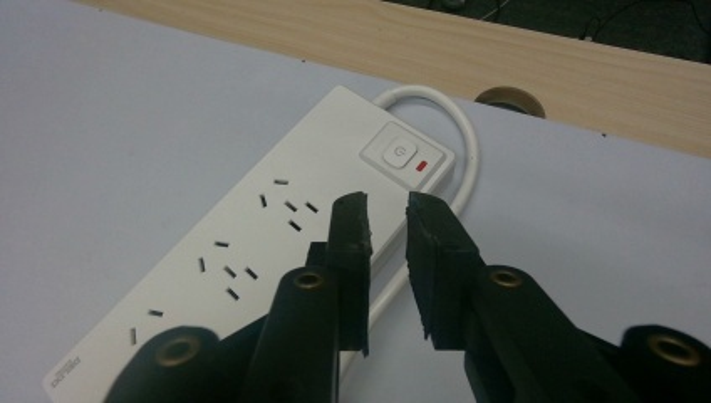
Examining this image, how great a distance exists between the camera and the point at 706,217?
184mm

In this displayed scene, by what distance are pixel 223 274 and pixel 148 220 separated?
8.2 cm

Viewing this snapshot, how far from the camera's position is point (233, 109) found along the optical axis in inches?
9.88

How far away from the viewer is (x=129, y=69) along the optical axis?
0.918 ft

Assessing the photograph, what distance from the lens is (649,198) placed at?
0.191m

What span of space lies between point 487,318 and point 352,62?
25.4cm

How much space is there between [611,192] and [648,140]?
67mm

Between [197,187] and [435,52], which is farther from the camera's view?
[435,52]

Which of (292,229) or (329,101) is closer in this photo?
(292,229)

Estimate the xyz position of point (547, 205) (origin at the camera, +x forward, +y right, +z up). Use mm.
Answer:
(197, 105, -3)

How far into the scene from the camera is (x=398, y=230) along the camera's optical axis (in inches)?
7.01

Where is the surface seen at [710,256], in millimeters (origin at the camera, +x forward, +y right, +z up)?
(177, 173, -27)

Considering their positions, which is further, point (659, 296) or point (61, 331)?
point (61, 331)

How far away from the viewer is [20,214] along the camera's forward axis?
9.34 inches

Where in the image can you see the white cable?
(472,150)

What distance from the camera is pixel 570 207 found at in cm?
19.5

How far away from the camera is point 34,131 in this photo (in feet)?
0.872

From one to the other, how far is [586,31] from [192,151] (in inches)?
41.27
